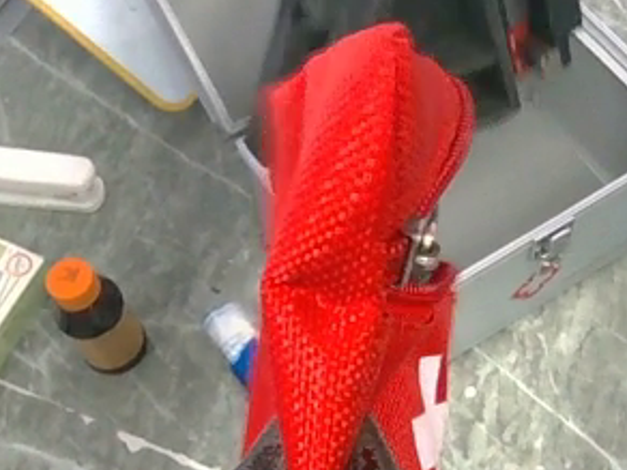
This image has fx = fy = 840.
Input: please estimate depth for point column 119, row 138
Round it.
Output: 70 cm
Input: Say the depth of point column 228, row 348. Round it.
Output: 56 cm
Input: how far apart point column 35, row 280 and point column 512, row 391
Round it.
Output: 34 cm
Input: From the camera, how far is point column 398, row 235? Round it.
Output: 10 cm
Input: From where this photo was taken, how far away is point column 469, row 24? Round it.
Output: 24 cm
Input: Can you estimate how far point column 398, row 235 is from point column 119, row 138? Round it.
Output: 62 cm
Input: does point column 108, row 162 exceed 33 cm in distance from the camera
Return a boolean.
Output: True
